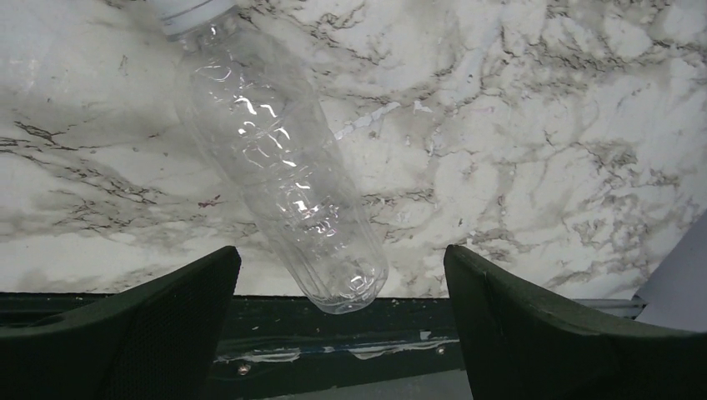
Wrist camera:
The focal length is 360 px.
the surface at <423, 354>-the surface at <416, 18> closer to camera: The surface at <416, 18>
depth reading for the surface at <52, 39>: 15.8cm
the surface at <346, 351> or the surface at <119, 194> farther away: The surface at <346, 351>
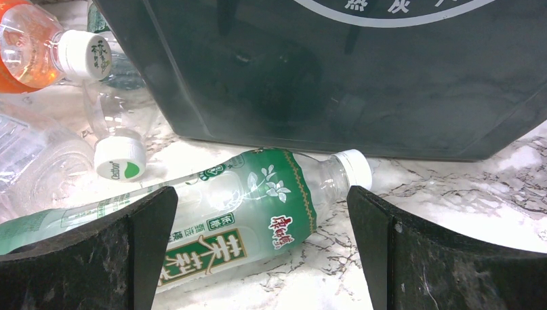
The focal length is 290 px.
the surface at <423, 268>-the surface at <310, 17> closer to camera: The surface at <423, 268>
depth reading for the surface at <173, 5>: 13.1cm
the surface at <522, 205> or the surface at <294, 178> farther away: The surface at <522, 205>
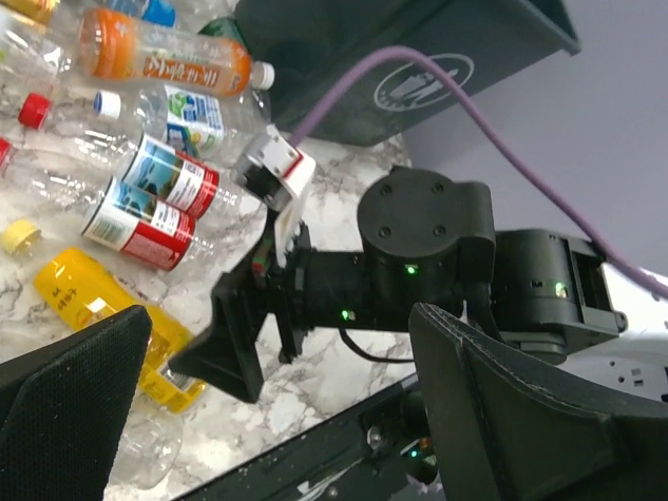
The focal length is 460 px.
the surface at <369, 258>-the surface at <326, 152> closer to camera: The surface at <369, 258>
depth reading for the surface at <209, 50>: 48.8cm
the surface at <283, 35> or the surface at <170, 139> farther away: The surface at <283, 35>
